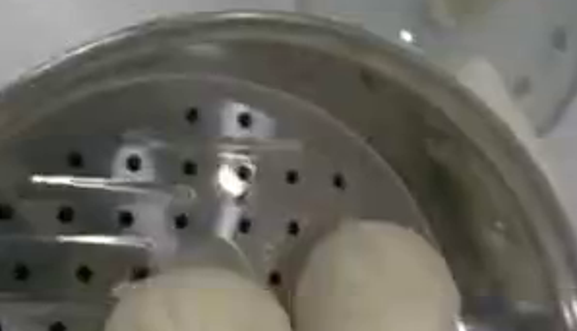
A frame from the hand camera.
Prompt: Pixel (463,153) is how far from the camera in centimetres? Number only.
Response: 27.5

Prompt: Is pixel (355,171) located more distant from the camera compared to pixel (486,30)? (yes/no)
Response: no

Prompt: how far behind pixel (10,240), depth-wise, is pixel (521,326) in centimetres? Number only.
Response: 5.6

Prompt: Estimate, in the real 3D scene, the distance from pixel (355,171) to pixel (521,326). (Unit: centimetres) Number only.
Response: 9.7

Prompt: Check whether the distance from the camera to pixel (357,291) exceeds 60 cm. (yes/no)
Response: no

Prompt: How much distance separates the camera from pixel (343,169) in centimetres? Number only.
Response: 29.3

